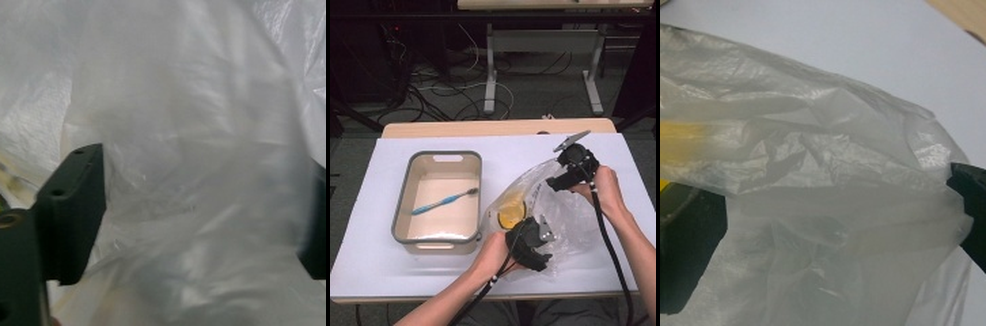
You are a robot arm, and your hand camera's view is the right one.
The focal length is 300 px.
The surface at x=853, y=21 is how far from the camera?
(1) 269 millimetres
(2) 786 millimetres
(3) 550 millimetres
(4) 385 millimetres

1

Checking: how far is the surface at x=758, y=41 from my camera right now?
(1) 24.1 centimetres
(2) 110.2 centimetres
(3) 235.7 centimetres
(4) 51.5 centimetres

1

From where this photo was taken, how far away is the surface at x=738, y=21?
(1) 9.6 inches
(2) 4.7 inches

1

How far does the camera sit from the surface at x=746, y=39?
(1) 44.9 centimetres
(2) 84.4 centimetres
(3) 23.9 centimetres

3

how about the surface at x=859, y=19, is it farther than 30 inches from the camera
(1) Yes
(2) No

2

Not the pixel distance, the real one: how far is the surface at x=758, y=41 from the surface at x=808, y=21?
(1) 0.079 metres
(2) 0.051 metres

2

